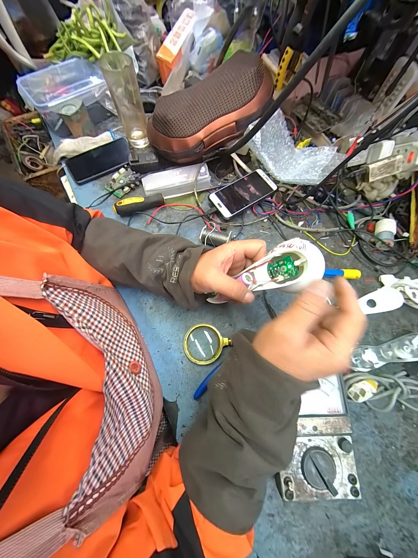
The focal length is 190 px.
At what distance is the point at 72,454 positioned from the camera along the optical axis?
0.541 ft

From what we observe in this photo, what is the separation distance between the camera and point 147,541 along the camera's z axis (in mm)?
178

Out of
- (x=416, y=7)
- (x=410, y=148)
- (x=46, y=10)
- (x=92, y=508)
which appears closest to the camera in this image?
(x=92, y=508)

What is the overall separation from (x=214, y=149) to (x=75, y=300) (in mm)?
410

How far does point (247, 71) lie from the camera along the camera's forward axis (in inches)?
14.27

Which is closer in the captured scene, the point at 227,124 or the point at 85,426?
the point at 85,426

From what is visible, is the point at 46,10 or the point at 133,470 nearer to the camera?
the point at 133,470

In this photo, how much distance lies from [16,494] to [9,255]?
7.03 inches

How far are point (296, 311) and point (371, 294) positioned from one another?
303 millimetres

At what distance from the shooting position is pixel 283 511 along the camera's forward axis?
0.275 metres

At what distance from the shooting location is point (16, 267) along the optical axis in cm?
17.1

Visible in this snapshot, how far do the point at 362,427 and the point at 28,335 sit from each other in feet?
1.548

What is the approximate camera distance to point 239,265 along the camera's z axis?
279 millimetres

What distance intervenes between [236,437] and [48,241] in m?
0.309

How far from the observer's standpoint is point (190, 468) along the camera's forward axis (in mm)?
205

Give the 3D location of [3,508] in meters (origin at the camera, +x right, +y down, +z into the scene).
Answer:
(-0.130, 0.146, 0.119)

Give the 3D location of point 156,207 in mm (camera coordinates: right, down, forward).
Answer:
(-121, -167, 437)

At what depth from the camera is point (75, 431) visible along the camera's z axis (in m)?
0.175

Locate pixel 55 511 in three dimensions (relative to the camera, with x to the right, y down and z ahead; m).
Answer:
(-0.111, 0.169, 0.136)

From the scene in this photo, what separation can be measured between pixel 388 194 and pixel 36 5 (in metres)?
1.044

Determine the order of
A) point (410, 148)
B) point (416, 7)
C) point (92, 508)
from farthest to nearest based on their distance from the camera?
point (410, 148), point (416, 7), point (92, 508)

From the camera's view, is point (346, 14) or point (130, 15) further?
point (130, 15)

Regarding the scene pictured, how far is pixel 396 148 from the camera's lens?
37.0 cm
